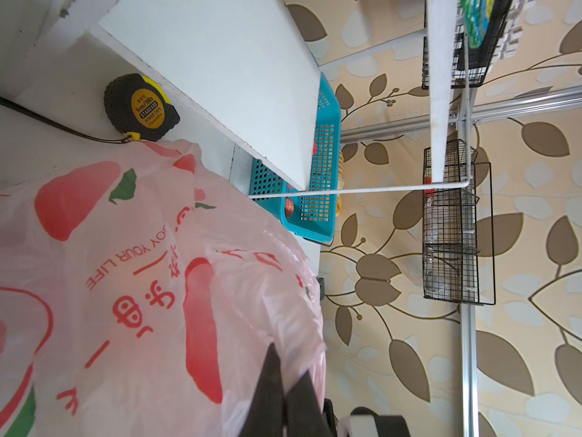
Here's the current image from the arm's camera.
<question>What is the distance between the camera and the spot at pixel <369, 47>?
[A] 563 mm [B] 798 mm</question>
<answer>A</answer>
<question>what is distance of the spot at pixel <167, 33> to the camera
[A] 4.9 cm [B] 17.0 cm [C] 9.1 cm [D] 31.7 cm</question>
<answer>B</answer>
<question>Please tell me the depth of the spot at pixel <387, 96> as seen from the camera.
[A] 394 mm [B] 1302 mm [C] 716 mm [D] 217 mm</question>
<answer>C</answer>
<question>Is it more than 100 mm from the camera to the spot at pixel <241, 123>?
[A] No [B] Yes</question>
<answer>B</answer>
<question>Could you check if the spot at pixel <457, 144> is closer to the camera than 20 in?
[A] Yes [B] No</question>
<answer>B</answer>
